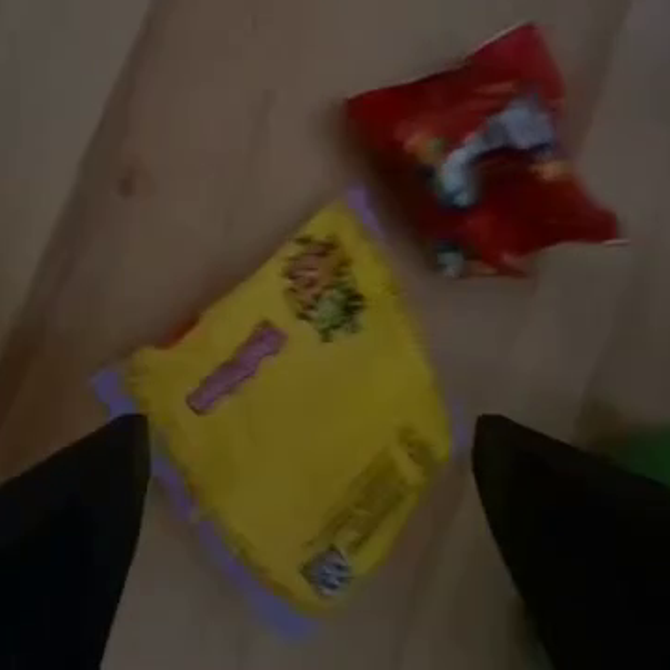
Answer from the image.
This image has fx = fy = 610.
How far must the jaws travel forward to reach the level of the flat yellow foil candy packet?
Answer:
0.7 inches
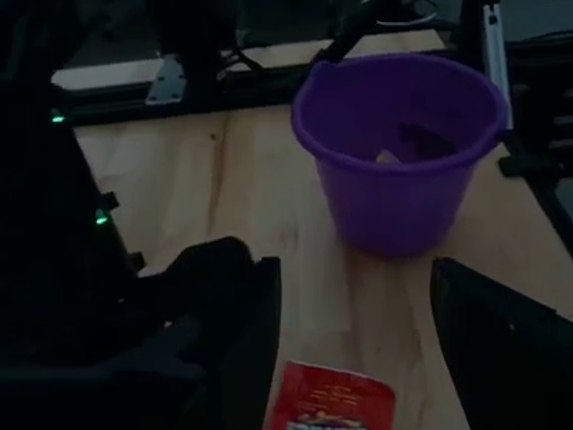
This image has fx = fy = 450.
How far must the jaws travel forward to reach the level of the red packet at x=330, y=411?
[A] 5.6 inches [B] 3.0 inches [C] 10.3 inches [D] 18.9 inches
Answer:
A
